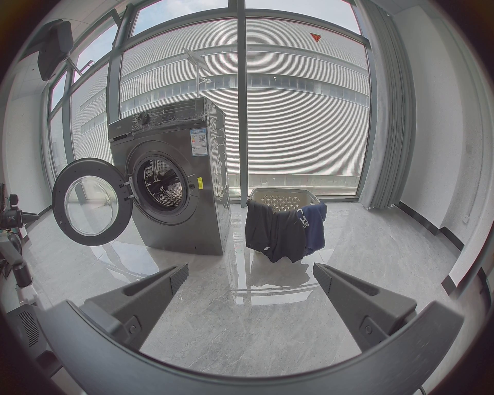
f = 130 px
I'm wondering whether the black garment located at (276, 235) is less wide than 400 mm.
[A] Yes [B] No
[A]

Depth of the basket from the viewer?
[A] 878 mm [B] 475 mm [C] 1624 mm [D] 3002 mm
[A]

